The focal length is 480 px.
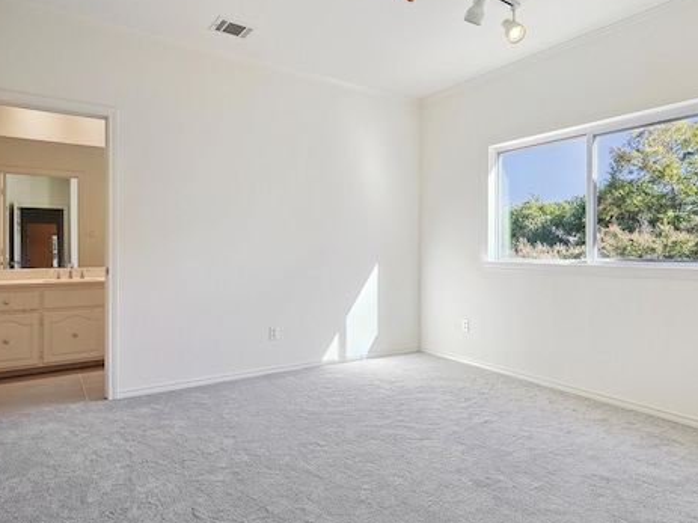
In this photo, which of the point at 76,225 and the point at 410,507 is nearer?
the point at 410,507

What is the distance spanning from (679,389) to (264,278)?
3112 millimetres

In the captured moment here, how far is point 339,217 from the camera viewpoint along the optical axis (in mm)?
4592

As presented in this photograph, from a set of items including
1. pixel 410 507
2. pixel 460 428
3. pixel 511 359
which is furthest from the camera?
pixel 511 359

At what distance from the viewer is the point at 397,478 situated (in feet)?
7.57

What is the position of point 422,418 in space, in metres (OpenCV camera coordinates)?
(0.48, 1.02, 3.13)

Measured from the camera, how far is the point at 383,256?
193 inches

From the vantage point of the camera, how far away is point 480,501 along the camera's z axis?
2.11 metres

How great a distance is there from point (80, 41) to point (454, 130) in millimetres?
3257

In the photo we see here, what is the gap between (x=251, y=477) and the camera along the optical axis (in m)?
2.30

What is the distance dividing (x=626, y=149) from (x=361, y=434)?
108 inches

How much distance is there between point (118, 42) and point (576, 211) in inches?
146

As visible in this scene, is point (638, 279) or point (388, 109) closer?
point (638, 279)

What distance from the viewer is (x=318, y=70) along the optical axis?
166 inches

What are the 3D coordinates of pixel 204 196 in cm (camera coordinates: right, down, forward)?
(-117, -52, 382)

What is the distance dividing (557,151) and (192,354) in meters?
3.42

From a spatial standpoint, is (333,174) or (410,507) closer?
(410,507)

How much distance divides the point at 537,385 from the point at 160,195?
3.35 metres

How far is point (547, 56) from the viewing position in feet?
12.5

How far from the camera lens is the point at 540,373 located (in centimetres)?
396

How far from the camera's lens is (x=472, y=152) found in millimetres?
4515

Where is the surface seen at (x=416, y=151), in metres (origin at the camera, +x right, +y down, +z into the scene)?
(0.72, -1.18, 5.10)

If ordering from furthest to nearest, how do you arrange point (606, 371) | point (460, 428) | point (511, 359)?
point (511, 359) → point (606, 371) → point (460, 428)
